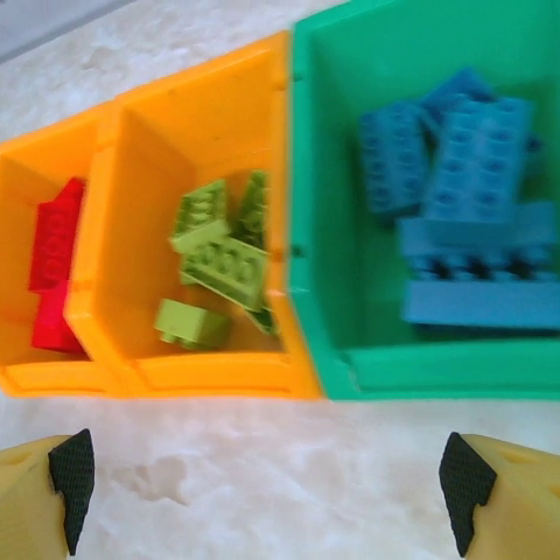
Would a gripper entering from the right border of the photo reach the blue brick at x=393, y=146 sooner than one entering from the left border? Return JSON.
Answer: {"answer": "yes"}
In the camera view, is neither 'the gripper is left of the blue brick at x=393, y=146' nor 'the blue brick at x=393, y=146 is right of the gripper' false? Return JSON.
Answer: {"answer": "yes"}
